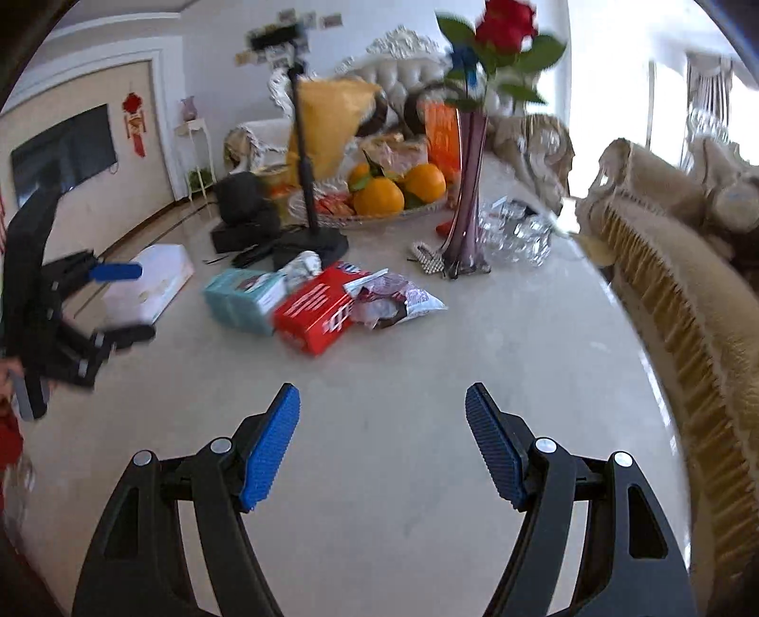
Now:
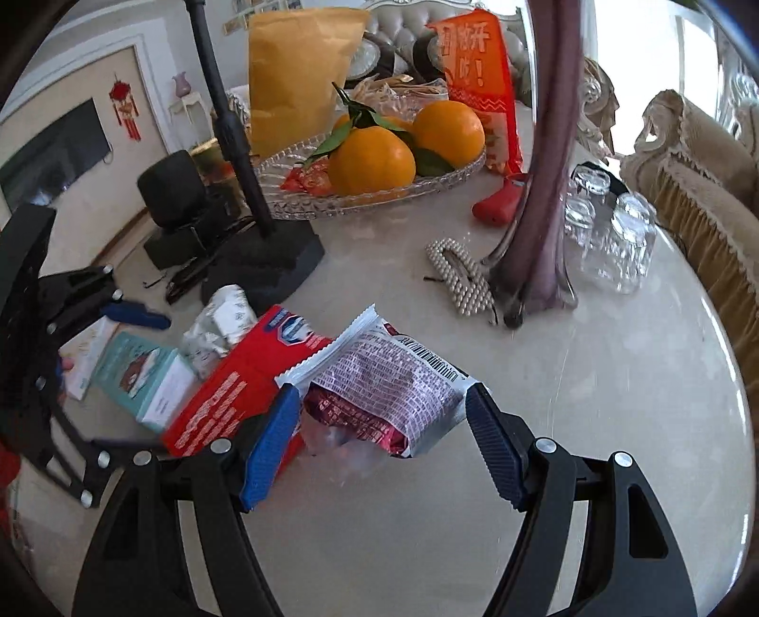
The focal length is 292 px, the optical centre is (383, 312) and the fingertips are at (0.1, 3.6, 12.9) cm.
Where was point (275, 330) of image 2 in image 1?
[342, 268]
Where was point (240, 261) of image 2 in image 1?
[297, 247]
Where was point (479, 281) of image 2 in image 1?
[436, 260]
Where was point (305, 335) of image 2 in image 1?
[357, 271]
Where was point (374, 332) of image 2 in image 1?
[389, 273]
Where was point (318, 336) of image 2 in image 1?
[364, 271]
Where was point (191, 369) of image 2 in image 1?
[286, 286]
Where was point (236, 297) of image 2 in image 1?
[314, 256]
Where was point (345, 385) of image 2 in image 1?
[378, 288]
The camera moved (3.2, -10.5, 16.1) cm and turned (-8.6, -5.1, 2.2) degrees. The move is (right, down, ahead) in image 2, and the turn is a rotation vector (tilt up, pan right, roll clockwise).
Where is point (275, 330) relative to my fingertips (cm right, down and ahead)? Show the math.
In image 1: (342, 268)
Lens distortion: small
With the camera's turn undone = (342, 268) rotated by (8.6, 5.1, -2.2) degrees = (365, 224)
Shift in y = 224 - 330 = -106 px
Pixels from centre = 224 - 312 = -88 px
Depth = (focal length * move down - pixels from centre * move ahead) / shift = (292 * (-10.5) - (-88) * 16.1) / (-106) = (-3066 - (-1416.8)) / (-106) = -1649.2 / (-106) = 15.6 cm
Right of the camera: about -6.1 cm
Down from the camera: about 1.0 cm
From the fingertips = (right, down, depth) - fingertips = (-6.1, 1.0, 15.6) - (0.1, 3.6, 12.9) = (-6.2, -2.6, 2.7) cm
Between the fingers? no
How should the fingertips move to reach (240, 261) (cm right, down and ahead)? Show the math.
In image 1: (297, 247)
Lens distortion: too large to triangulate
Estimated depth: about 23.2 cm
Right of the camera: about -12.7 cm
Down from the camera: about -4.5 cm
From the fingertips = (right, down, depth) - fingertips = (-12.7, -4.5, 23.2) - (0.1, 3.6, 12.9) = (-12.8, -8.1, 10.3) cm
Between the fingers? no
